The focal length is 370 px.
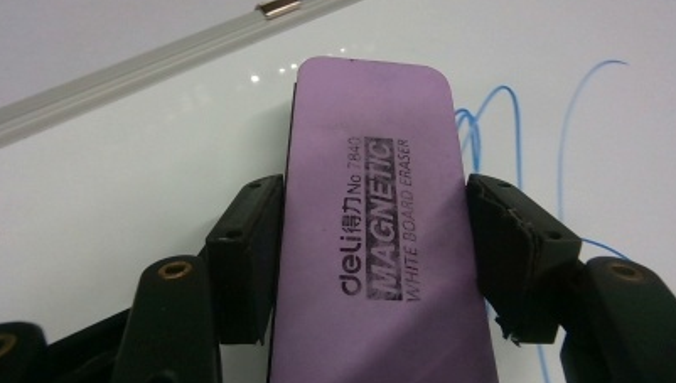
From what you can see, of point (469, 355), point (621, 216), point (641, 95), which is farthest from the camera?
point (641, 95)

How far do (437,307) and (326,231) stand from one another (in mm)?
29

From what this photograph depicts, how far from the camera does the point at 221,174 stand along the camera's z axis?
134 mm

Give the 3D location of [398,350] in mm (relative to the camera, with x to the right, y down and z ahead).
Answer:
(12, 32, 74)

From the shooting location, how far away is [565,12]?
18.6 centimetres

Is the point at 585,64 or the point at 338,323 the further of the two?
the point at 585,64

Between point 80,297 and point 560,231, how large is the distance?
132 millimetres

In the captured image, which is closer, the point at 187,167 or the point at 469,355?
the point at 469,355

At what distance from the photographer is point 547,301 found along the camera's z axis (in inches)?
2.73

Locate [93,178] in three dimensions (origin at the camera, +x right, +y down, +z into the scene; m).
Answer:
(-0.088, -0.005, 0.132)

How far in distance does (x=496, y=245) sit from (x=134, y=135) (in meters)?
0.133

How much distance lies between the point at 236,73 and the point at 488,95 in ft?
0.356

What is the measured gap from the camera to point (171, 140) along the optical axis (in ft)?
0.459

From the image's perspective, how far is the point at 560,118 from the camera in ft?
0.504

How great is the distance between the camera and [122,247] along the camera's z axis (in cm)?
12.1

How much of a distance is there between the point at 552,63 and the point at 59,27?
23.5cm

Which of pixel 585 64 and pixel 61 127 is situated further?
pixel 585 64

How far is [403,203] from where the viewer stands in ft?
0.291

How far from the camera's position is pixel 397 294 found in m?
0.079

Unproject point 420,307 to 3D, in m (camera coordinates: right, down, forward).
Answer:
(0.018, 0.025, 0.078)

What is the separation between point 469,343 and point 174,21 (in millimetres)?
189

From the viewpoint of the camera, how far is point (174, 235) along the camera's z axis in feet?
0.404

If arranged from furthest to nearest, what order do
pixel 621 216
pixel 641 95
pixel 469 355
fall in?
pixel 641 95
pixel 621 216
pixel 469 355
